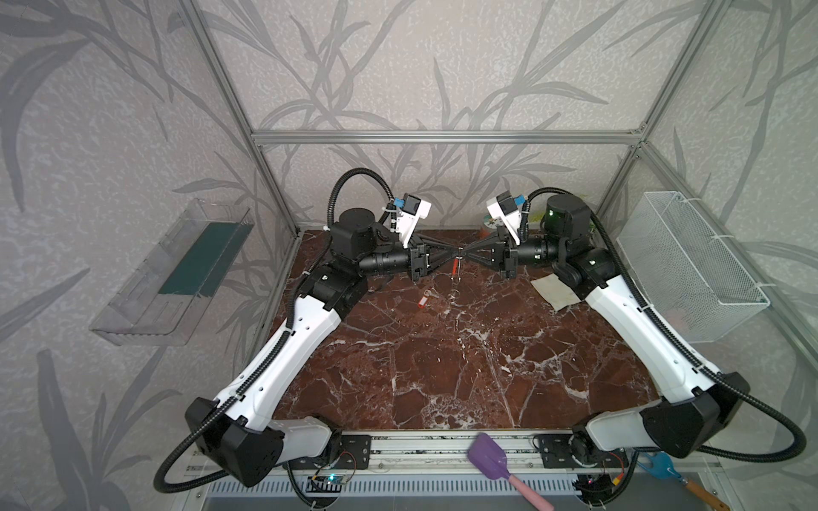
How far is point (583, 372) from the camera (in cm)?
87.8
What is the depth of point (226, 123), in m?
0.89
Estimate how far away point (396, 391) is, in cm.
84.7
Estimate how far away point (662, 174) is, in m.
0.90
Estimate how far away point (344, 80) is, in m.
0.86
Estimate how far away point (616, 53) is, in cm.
81.9
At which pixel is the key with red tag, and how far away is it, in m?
(427, 294), 1.050 m
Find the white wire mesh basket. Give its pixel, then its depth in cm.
(705, 301), 63.0 cm
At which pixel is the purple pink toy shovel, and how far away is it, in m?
(485, 455), 0.736 m
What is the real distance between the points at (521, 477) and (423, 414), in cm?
26.4
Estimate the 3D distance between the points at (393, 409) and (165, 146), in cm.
81.0
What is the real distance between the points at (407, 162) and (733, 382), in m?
0.94
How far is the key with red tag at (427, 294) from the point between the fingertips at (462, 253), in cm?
46.3
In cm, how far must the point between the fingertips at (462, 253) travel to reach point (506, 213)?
11.7
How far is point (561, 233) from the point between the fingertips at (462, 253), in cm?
18.2
